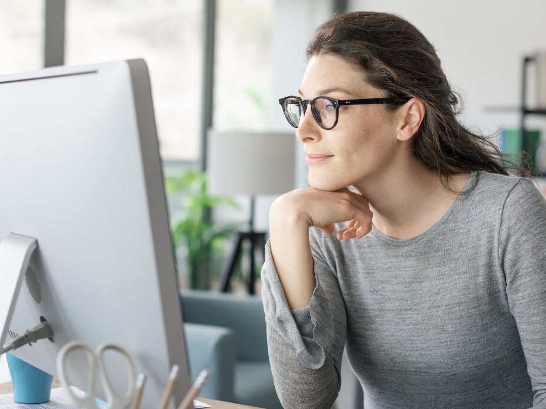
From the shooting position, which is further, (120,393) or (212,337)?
(212,337)

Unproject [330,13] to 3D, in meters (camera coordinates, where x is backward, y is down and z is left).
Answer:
(-5.45, -1.39, -0.41)

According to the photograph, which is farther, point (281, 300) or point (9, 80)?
point (281, 300)

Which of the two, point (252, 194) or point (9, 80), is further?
point (252, 194)

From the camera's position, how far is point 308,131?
4.32 feet

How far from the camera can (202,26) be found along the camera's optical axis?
5.32 m

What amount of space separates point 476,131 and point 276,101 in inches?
154

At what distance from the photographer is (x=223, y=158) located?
3.70 metres

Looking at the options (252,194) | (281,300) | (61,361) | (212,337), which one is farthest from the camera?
(252,194)

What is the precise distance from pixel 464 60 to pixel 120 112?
4829 mm

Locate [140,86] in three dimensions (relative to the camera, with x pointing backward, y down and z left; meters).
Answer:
(-0.72, -0.11, 0.13)

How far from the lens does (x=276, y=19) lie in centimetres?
557

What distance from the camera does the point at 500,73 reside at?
5088 mm

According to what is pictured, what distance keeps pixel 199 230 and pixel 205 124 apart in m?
0.82

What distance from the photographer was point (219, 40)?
212 inches

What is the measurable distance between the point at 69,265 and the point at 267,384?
1.88m

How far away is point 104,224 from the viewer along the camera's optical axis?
0.77m

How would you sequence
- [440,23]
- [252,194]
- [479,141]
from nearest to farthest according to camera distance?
1. [479,141]
2. [252,194]
3. [440,23]

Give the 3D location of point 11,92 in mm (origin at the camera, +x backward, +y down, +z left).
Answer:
(-900, -135, 316)

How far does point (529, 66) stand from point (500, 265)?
392 centimetres

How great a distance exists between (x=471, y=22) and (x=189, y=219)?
7.72 ft

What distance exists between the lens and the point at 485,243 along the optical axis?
131 centimetres

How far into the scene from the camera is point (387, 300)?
4.62 feet
